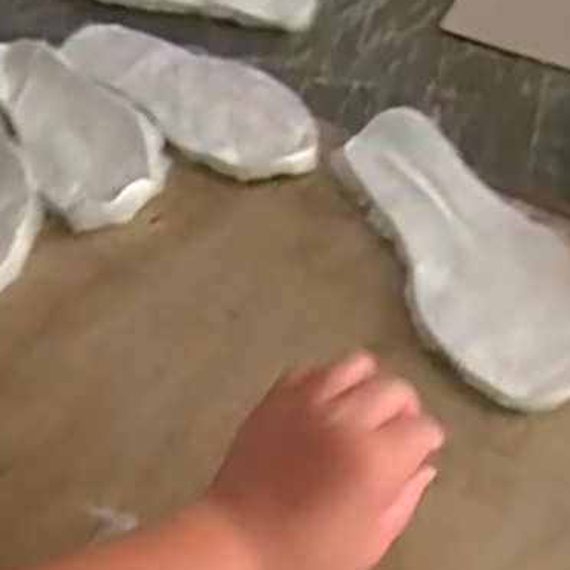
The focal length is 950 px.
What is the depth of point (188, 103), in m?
0.773
